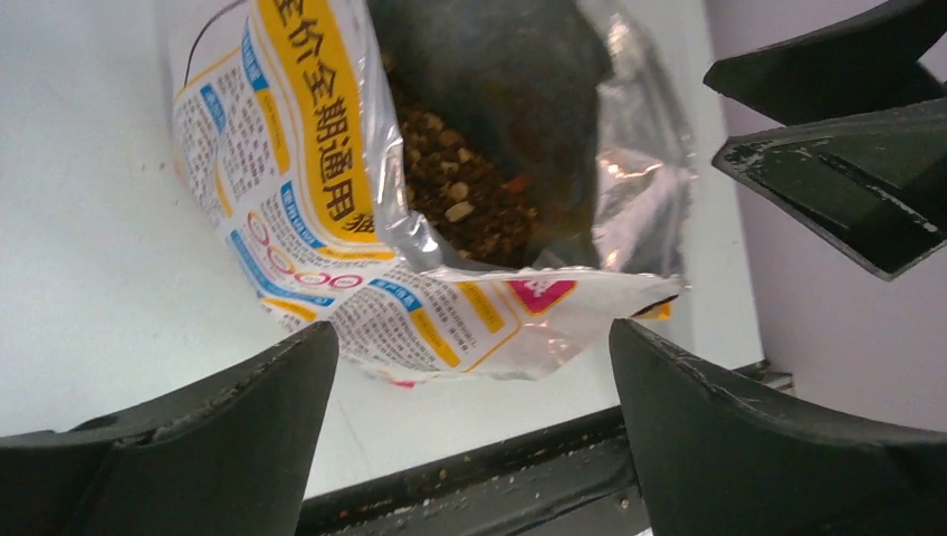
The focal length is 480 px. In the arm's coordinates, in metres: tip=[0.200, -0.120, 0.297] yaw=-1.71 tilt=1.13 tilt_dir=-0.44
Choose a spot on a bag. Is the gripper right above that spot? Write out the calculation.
Bag: pixel (534, 72)
Where the gripper would land: (288, 346)
Gap right in the picture ≈ 0.079 m
Gap up in the picture ≈ 0.147 m
Picture right, in the arm's axes = (cos(yaw), sin(yaw)) = (cos(-1.71), sin(-1.71)) = (-0.139, -0.990)
Picture up, in the arm's axes = (-sin(yaw), cos(yaw)) = (0.990, -0.139)
Move = gap right × picture right + gap up × picture up = 0.079 × (-0.139, -0.990) + 0.147 × (0.990, -0.139) = (0.135, -0.099) m
Target = tip + move = (0.200, -0.120) + (0.135, -0.099) = (0.335, -0.219) m
Distance to move = √(0.135² + (-0.099)²) = 0.167 m
Lined up (within 0.02 m)? 0.167 ≥ 0.02, so no
